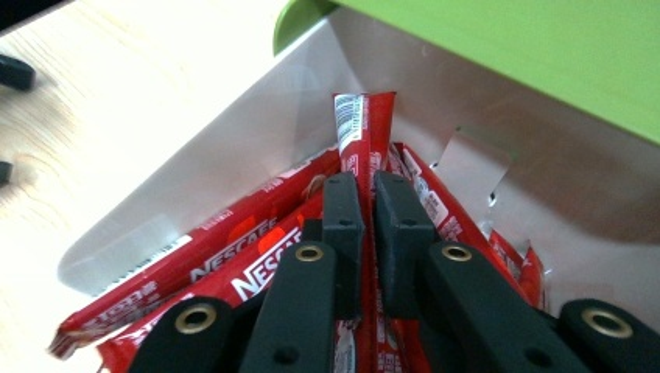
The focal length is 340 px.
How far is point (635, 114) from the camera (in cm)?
7.8
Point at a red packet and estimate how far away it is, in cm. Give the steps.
Pixel: (203, 250)
Opposite edges: (183, 236), (208, 272)
Apparent size = √((208 − 183)² + (272 − 236)²) = 44 px
True size ≈ 1.4 cm
Depth = focal length × true size / apparent size = 340 × 1.4 / 44 = 10.8 cm
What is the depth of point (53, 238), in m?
0.208
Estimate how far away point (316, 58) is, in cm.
12.2
